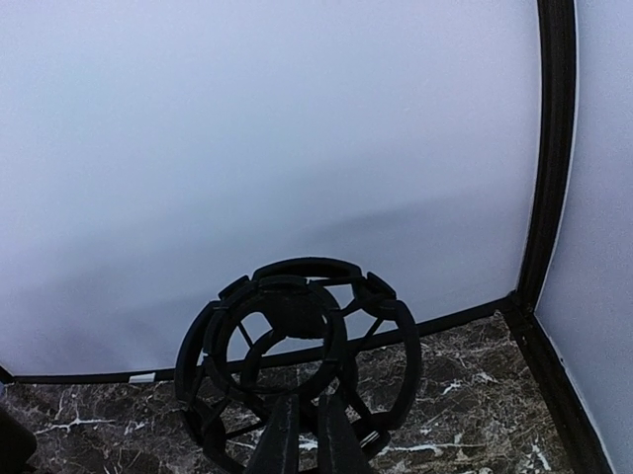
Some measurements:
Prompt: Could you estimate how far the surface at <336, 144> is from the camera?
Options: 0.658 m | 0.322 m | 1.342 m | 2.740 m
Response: 0.322 m

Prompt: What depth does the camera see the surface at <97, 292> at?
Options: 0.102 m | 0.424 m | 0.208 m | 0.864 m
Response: 0.424 m

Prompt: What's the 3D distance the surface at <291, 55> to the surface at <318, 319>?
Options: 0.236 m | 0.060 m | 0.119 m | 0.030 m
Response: 0.236 m

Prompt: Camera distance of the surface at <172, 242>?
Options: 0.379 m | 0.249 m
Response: 0.379 m

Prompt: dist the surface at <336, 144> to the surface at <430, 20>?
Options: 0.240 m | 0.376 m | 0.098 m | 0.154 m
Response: 0.154 m

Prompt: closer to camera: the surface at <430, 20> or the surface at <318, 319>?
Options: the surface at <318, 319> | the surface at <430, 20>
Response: the surface at <318, 319>

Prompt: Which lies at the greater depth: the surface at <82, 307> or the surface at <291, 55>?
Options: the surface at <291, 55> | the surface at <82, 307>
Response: the surface at <82, 307>

